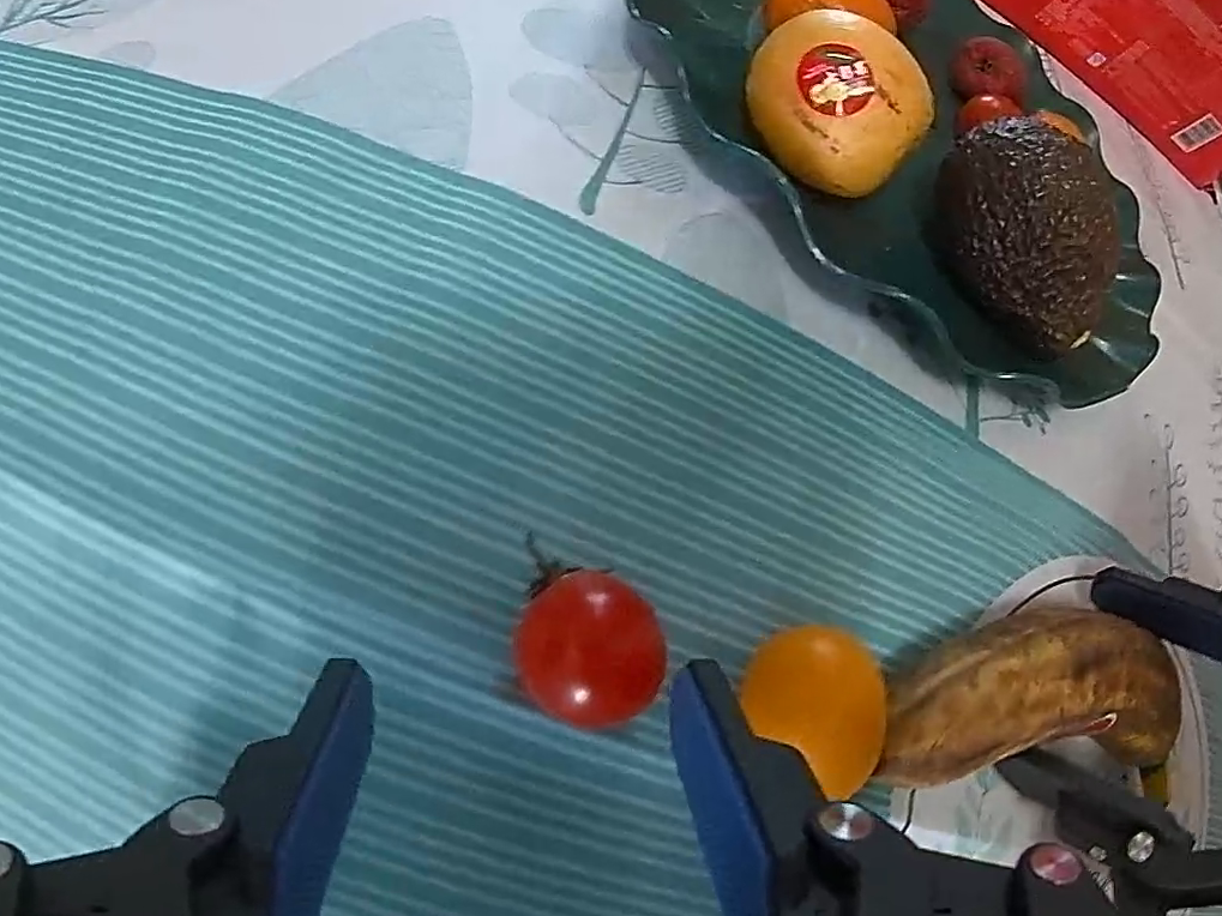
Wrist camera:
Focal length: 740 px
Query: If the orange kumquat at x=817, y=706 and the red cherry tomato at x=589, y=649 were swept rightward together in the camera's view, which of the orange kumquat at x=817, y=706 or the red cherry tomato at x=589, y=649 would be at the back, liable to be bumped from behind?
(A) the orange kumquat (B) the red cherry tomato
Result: (B)
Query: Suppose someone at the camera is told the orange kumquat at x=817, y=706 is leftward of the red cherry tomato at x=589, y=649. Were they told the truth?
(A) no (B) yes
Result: (A)
